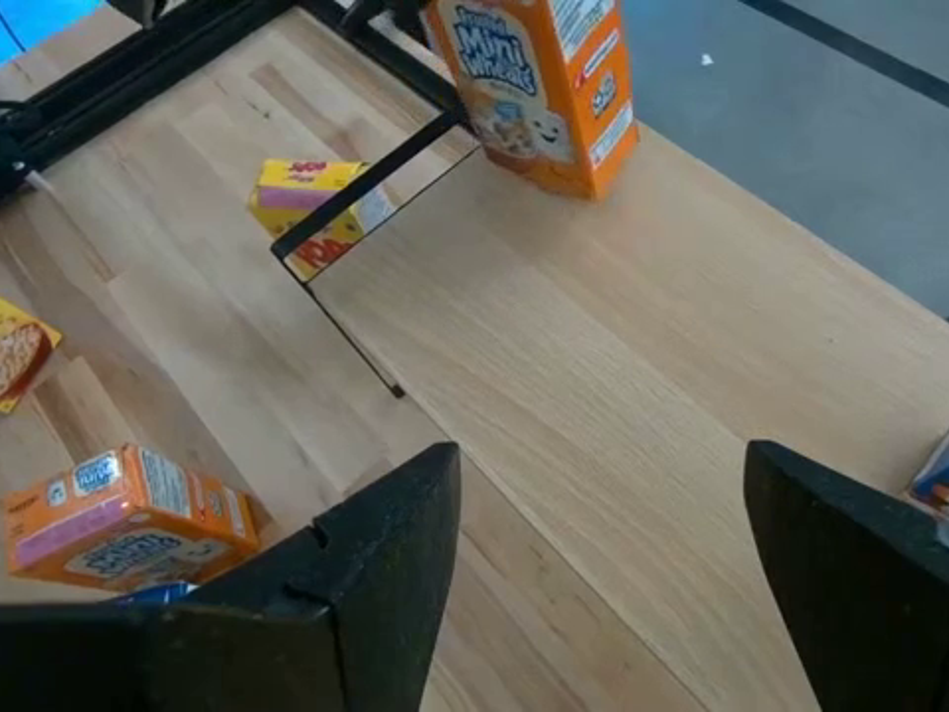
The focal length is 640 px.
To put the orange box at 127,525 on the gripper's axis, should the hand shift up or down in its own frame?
down
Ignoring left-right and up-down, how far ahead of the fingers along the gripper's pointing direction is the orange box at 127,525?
7.1 in
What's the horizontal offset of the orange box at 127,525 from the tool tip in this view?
9.0 in left
